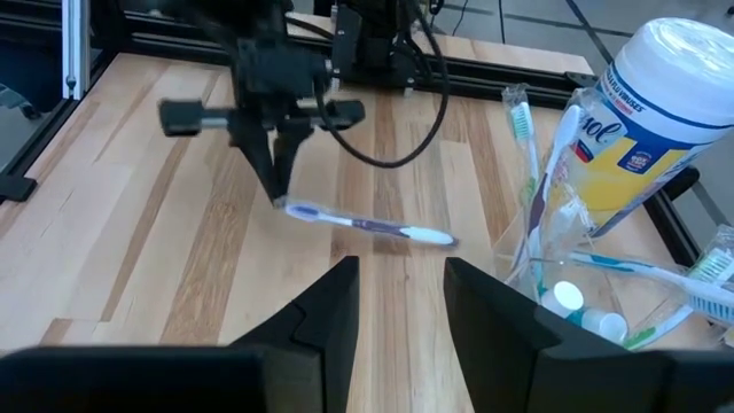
(1) To stop the white cap at (x=562, y=299) from being pushed sideways into the loose toothbrush at (x=367, y=224), which side of the white cap at (x=562, y=299) should a stopper go on, left or right, as the camera sees it?
Solution: left
(2) Suppose someone stood far beyond both objects, looking straight back toward the camera. Which would be nearer to them, the loose toothbrush at (x=367, y=224) or the white cap at (x=562, y=299)?
Solution: the loose toothbrush
(3) Which edge of the image, right or left, is the gripper closer to than the white cap at (x=562, y=299) is?
Solution: left
